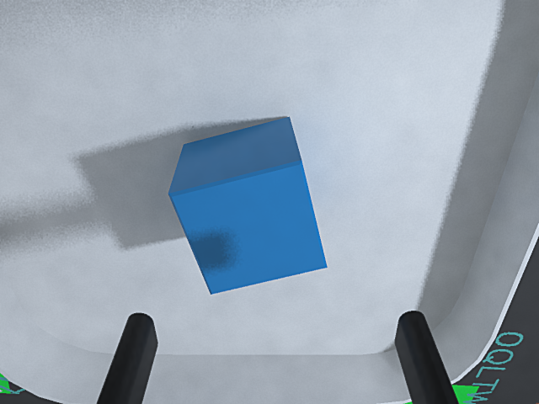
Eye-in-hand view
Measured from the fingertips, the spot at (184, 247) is 12 centimeters away.
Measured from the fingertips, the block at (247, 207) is 6 centimeters away.
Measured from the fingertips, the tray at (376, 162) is 12 centimeters away.
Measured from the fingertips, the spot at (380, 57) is 13 centimeters away.
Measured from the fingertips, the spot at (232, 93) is 11 centimeters away.
